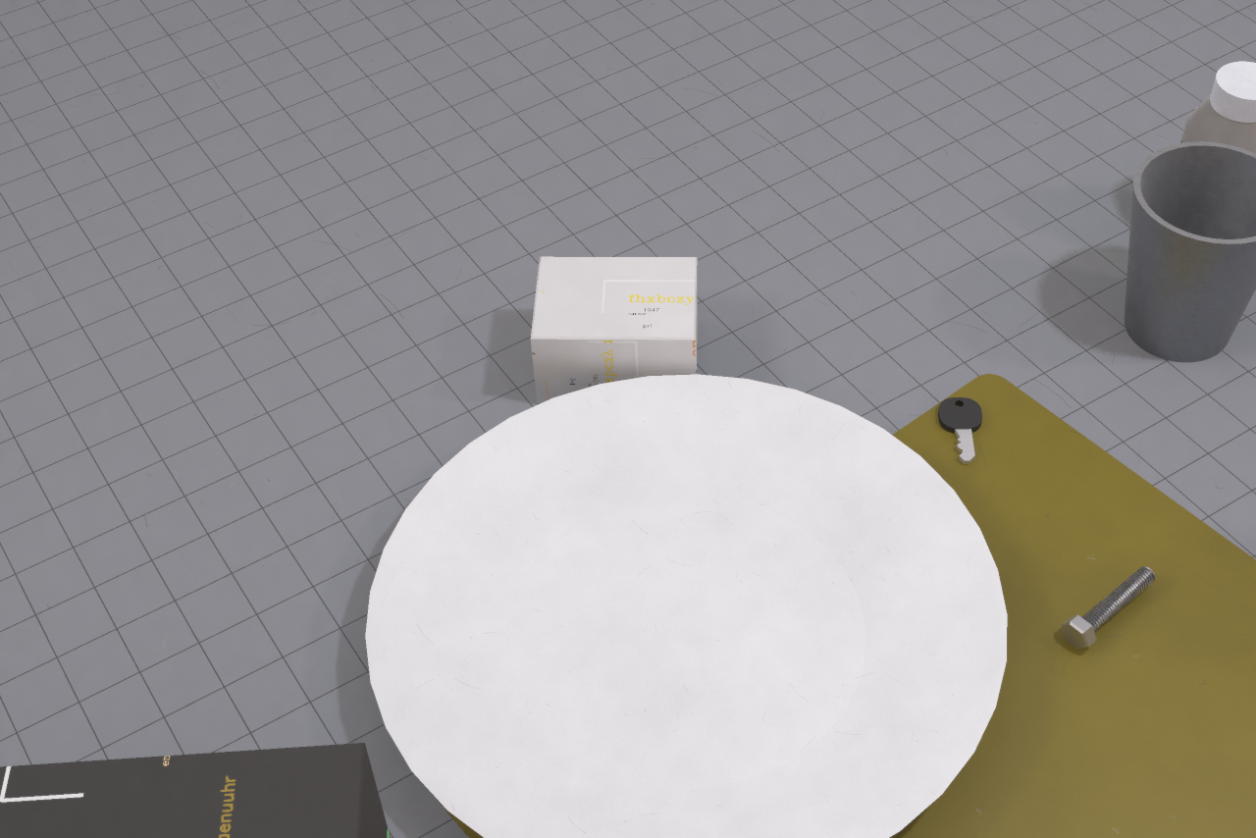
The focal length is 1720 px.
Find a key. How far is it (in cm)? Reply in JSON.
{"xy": [961, 423], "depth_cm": 78.4}
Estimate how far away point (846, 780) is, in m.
0.652
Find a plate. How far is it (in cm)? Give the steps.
Pixel: (686, 620)
Endpoints: (369, 605), (1005, 605)
Span in the image = 1005 − 369 = 636 px
Actual span ≈ 25.7 cm
Distance from the camera = focal length × actual span ÷ span in the image = 1720 × 25.7 ÷ 636 = 69.5 cm
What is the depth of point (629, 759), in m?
0.670
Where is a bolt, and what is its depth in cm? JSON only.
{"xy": [1105, 609], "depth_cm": 70.4}
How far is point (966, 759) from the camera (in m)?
0.643
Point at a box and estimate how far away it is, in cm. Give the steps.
Pixel: (612, 321)
Endpoints: (532, 330), (697, 330)
Span in the image = 697 − 532 = 165 px
Actual span ≈ 7.5 cm
Distance from the camera = focal length × actual span ÷ span in the image = 1720 × 7.5 ÷ 165 = 78.2 cm
